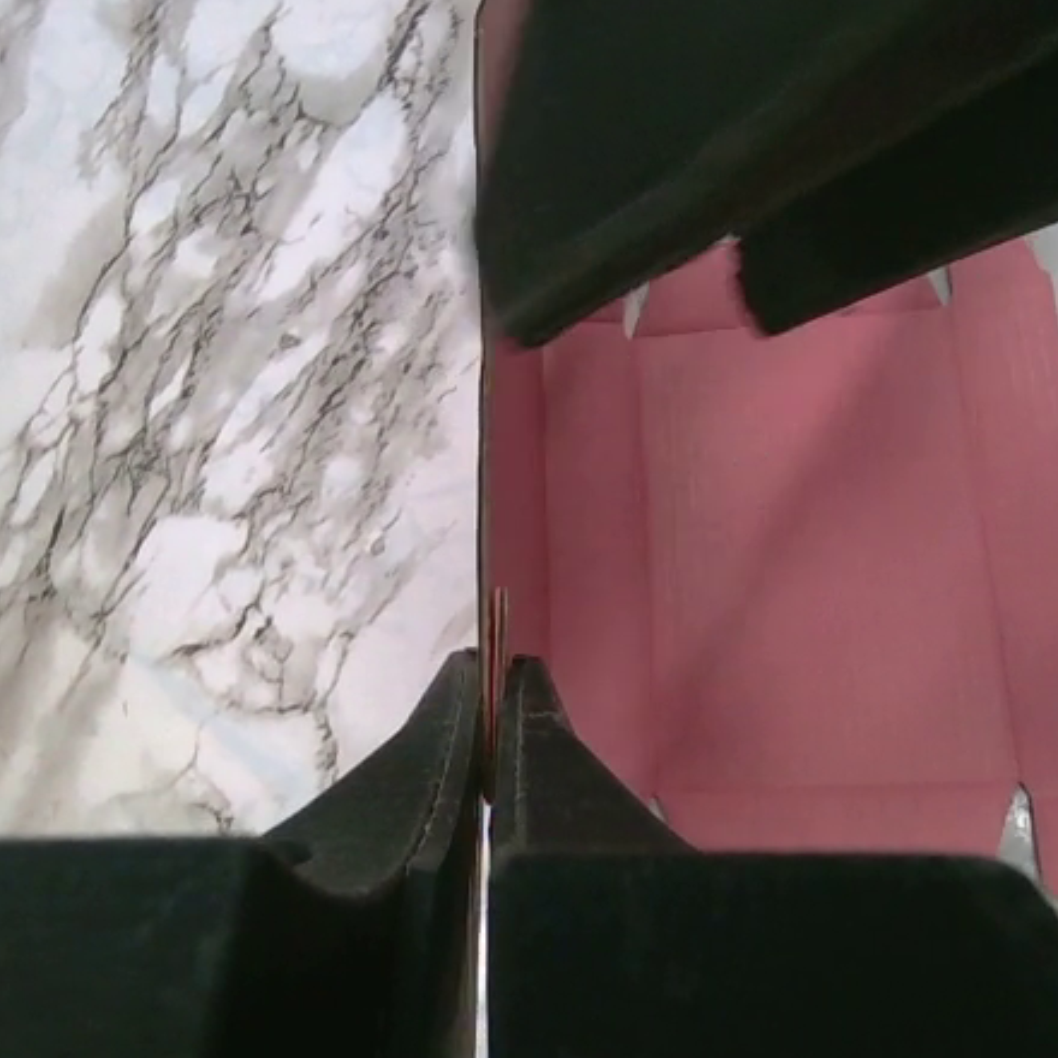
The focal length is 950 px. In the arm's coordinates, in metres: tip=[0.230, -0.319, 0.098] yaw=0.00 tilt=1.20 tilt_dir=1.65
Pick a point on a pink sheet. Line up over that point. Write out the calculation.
Pink sheet: at (799, 561)
Spot straight below the gripper: (581, 742)
Gap right in the image ≈ 0.053 m
Gap up in the image ≈ 0.041 m
Image right, in the arm's axes = (cos(yaw), sin(yaw)) = (cos(0.00), sin(0.00)) = (1.000, 0.000)
Image up, in the arm's axes = (-sin(yaw), cos(yaw)) = (0.000, 1.000)
Move = gap right × image right + gap up × image up = 0.053 × (1.000, 0.000) + 0.041 × (0.000, 1.000) = (0.053, 0.041) m
New position = tip + move = (0.230, -0.319) + (0.053, 0.041) = (0.283, -0.278) m
Length of the move = √(0.053² + 0.041²) = 0.067 m
Lined up before the move (within 0.02 m)? 0.067 ≥ 0.02, so no
